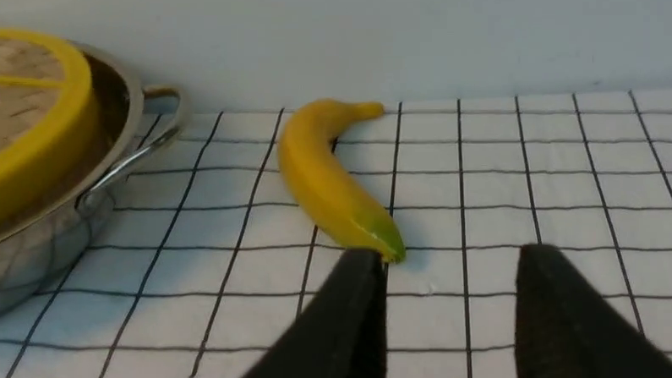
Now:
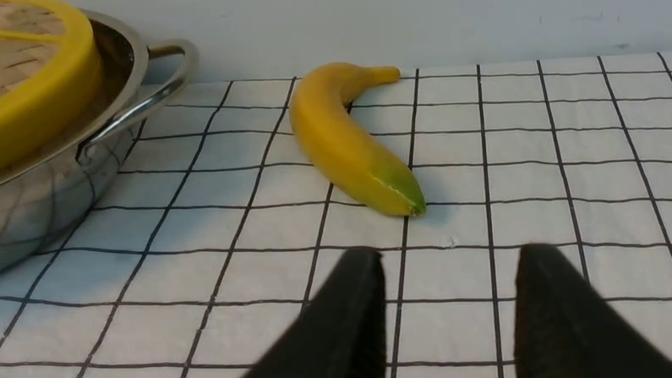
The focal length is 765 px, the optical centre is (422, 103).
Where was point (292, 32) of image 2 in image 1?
[280, 67]
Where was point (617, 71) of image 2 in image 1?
[590, 111]
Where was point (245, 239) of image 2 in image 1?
[234, 283]
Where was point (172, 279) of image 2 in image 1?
[165, 323]
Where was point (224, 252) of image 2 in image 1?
[213, 296]
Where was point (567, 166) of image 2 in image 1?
[539, 211]
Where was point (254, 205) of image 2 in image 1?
[242, 246]
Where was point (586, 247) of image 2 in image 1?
hidden
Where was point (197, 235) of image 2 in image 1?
[187, 277]
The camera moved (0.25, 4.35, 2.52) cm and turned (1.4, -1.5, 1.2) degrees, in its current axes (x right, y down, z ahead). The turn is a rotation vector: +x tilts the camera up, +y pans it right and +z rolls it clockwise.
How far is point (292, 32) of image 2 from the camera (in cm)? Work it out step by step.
In image 1: (280, 67)
Lens distortion: small
Without the rotation = (280, 67) rotated by (-1.4, 1.5, -1.2) degrees = (300, 89)
Disparity in y = 89 - 32 = 57 px
Pixels from centre = 89 - 103 = -14 px
Depth = (focal length · move down - pixels from centre · move ahead) / disparity = (765 · 4.35 - (-14) · 2.52) / 57 = (3327.75 - (-35.28)) / 57 = 3363.03 / 57 = 59.0 cm
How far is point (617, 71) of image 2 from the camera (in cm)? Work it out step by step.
In image 1: (590, 111)
Lens distortion: small
Without the rotation = (590, 111) rotated by (-1.4, 1.5, -1.2) degrees = (612, 126)
Disparity in y = 126 - 71 = 55 px
Pixels from centre = 126 - 103 = 23 px
Depth = (focal length · move down - pixels from centre · move ahead) / disparity = (765 · 4.35 - 23 · 2.52) / 55 = (3327.75 - 57.96) / 55 = 3269.79 / 55 = 59.5 cm
